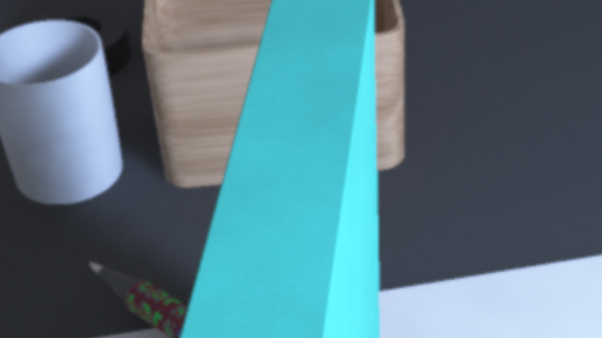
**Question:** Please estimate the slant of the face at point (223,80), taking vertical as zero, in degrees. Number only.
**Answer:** 0

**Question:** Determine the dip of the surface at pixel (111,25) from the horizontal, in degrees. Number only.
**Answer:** 0

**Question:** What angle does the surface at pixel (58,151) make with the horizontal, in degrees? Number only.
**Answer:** 88

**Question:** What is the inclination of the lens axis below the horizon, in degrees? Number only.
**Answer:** 37

